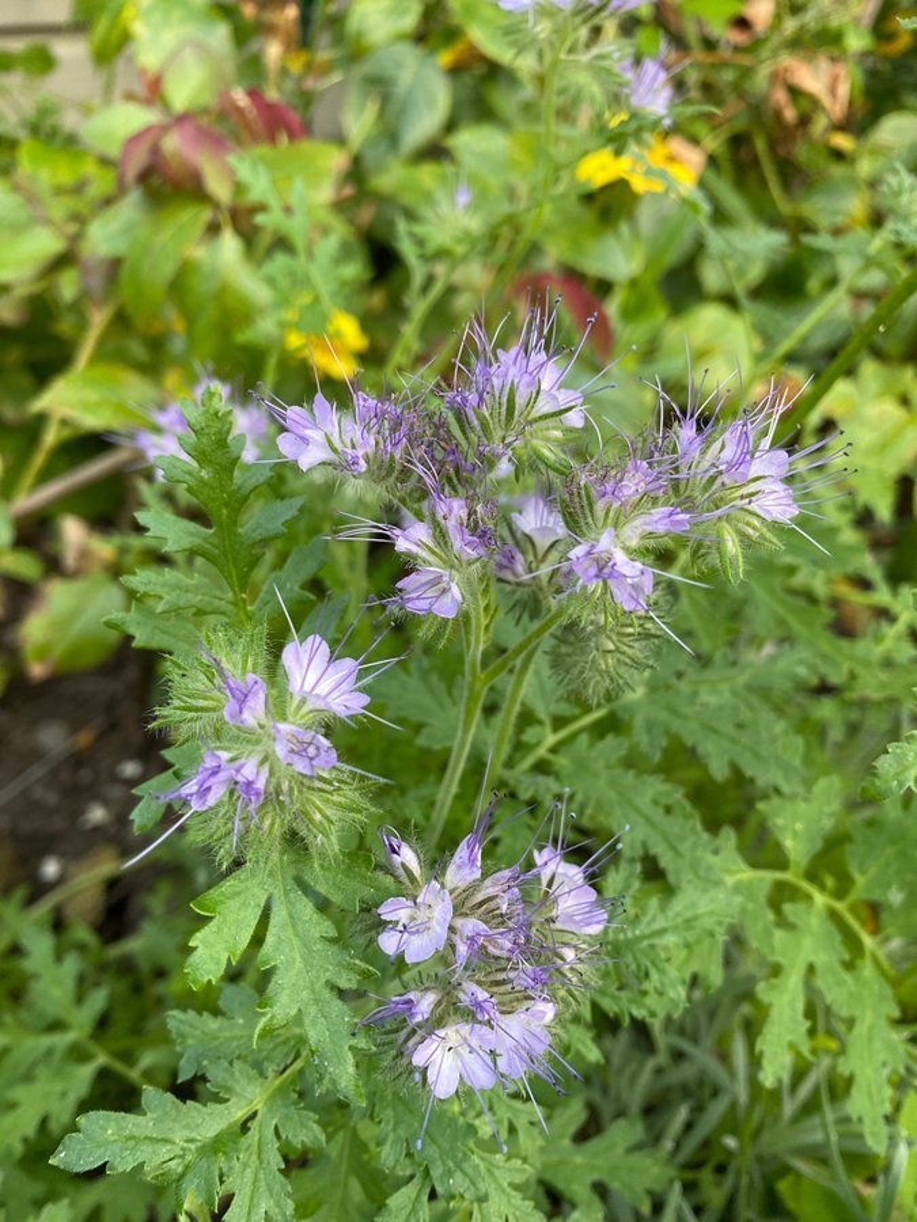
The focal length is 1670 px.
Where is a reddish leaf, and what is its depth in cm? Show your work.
Position in the image: (572, 304)
Opposite edges: (531, 273), (613, 338)
Size in pixels = sqrt((613 - 531)^2 + (338 - 273)^2) = 105 px
Real size: about 2.8 cm
Distance = focal length * real size / size in pixels = 1670 * 2.8 / 105 = 44.5 cm
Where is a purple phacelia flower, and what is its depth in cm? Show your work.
Position in the image: (489, 964)
Opposite edges: (419, 1146), (552, 826)
Size in pixels = sqrt((552 - 419)^2 + (1146 - 826)^2) = 347 px
Real size: about 5.4 cm
Distance = focal length * real size / size in pixels = 1670 * 5.4 / 347 = 26.0 cm
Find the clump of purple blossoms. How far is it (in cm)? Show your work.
Position in the image: (556, 484)
Opposite edges: (283, 451), (817, 500)
Size in pixels = sqrt((817 - 283)^2 + (500 - 451)^2) = 536 px
Real size: about 8.5 cm
Distance = focal length * real size / size in pixels = 1670 * 8.5 / 536 = 26.5 cm
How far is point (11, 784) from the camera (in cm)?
51.8
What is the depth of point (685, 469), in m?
0.263
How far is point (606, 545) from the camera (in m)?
0.250
